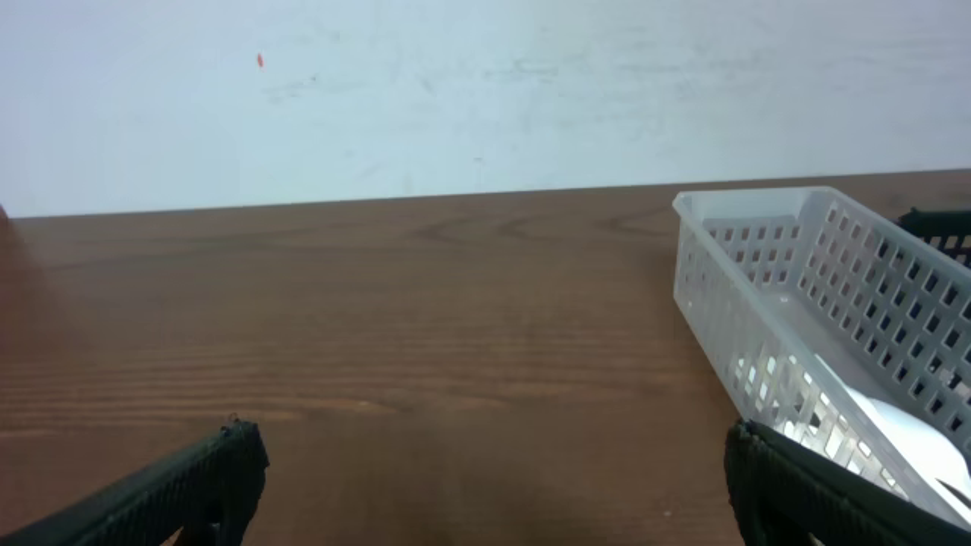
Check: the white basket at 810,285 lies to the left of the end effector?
No
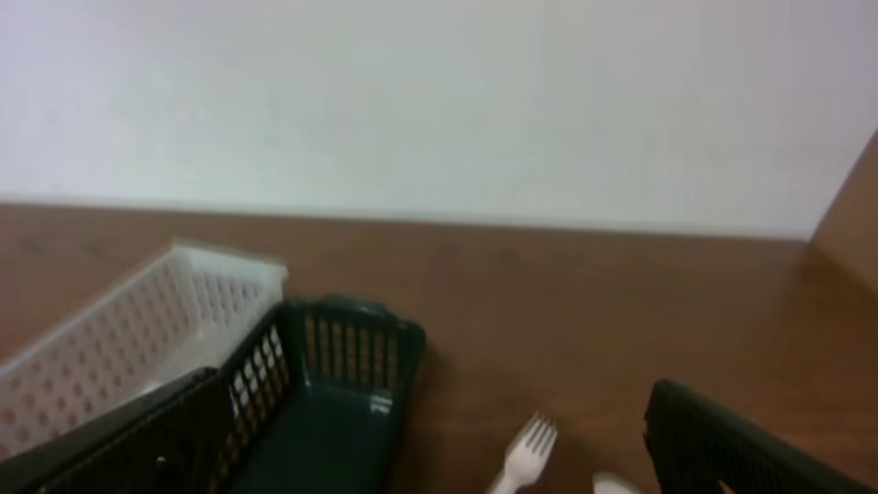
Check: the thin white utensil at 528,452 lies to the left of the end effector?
No
